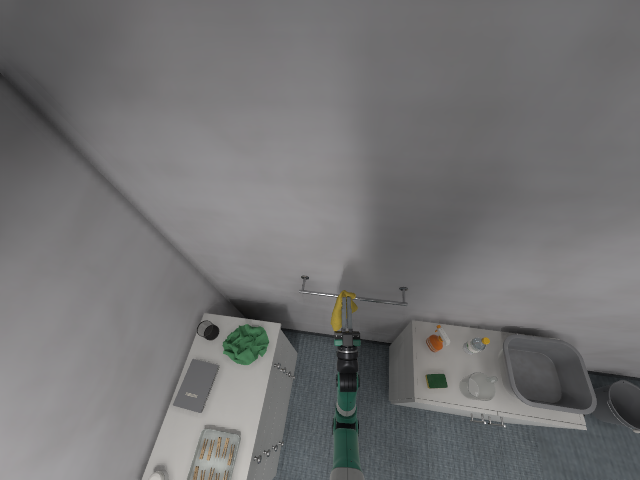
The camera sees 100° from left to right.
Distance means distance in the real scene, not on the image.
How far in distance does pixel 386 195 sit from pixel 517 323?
1.235 meters

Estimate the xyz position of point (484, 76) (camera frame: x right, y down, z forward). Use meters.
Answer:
(0.283, -0.281, 0.462)

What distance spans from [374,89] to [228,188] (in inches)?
20.08

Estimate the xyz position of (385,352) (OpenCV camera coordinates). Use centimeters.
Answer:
(54.7, 94.0, 224.4)

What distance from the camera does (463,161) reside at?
2.015 ft

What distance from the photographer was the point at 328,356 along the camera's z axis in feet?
7.381

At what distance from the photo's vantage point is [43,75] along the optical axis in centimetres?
58.4

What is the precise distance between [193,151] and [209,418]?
3.969 feet

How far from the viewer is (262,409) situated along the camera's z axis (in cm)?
127.0

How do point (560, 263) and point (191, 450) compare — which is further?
point (191, 450)

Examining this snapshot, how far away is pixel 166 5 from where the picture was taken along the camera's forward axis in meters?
0.442

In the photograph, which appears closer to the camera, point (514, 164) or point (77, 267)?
point (514, 164)

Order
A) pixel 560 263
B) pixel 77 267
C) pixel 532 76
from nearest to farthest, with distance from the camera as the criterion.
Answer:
1. pixel 532 76
2. pixel 77 267
3. pixel 560 263

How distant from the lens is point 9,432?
0.676m

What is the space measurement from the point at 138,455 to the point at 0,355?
803 millimetres

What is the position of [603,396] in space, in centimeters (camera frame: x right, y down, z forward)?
(194.1, 107.1, 183.9)

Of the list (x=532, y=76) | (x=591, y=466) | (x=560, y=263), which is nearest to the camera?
(x=532, y=76)

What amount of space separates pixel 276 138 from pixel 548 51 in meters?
0.511

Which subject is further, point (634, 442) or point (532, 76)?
point (634, 442)

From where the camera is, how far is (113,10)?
1.506 feet

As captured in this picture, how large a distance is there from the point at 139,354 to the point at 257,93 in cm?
111.0

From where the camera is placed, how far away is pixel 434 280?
1.141m

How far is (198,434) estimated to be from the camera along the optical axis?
4.008 feet
